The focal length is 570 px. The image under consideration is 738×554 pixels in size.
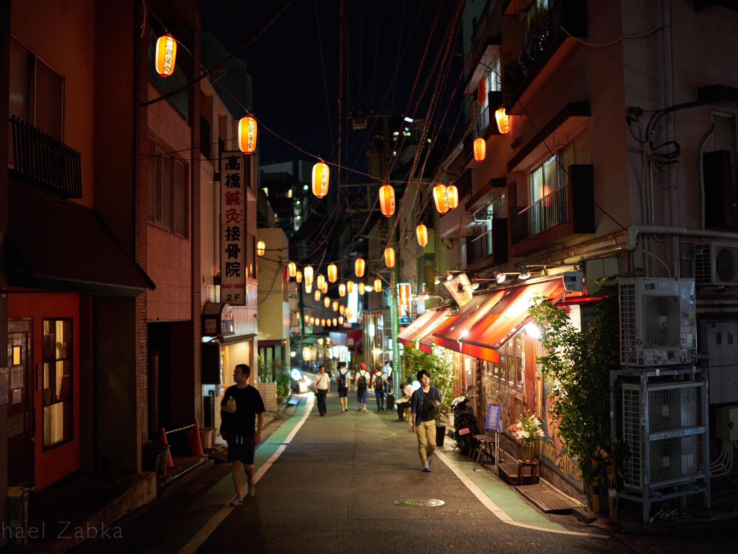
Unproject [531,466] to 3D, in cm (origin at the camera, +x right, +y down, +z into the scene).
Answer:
(314, 365, 1108)

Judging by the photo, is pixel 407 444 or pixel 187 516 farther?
pixel 407 444

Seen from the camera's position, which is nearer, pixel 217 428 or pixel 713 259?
pixel 713 259

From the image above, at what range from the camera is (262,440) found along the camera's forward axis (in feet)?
57.5

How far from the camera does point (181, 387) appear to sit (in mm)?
14843

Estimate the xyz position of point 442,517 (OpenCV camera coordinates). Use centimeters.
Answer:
(106, 348, 826)

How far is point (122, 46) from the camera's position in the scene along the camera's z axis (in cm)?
1063

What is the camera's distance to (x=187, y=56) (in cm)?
1551

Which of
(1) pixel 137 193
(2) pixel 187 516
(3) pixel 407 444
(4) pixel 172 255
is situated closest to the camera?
(2) pixel 187 516

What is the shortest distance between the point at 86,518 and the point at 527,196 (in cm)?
1206

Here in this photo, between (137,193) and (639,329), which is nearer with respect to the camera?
(639,329)

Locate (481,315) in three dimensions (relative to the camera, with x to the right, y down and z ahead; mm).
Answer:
(2810, 967, 14257)

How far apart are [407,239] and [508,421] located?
2353 centimetres

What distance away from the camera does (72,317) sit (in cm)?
1008

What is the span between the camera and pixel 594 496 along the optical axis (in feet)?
28.7

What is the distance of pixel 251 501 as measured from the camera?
8.99 metres

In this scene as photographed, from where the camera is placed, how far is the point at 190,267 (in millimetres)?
15298

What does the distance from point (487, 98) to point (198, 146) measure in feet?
29.6

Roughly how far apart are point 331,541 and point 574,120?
27.6ft

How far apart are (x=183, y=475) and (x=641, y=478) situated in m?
8.41

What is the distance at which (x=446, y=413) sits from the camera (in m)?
21.2

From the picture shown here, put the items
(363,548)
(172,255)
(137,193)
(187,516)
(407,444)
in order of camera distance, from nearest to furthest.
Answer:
(363,548), (187,516), (137,193), (172,255), (407,444)

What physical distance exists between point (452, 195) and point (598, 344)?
905 centimetres
